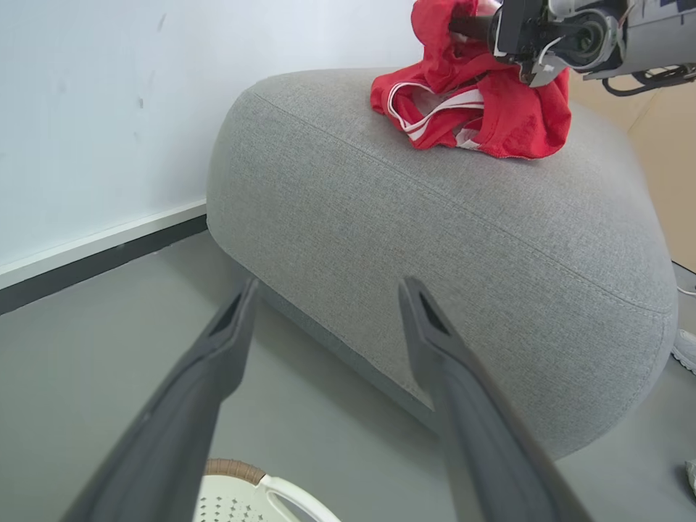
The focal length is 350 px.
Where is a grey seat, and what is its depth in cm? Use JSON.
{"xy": [442, 239], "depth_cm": 32.6}
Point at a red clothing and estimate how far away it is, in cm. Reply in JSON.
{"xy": [486, 108], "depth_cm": 32.1}
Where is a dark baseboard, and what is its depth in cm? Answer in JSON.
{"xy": [43, 283], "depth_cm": 46.6}
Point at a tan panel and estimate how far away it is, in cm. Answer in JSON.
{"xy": [694, 181], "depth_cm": 108.3}
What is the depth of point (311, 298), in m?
0.430
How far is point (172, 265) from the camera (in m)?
0.582
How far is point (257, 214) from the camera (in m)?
0.421
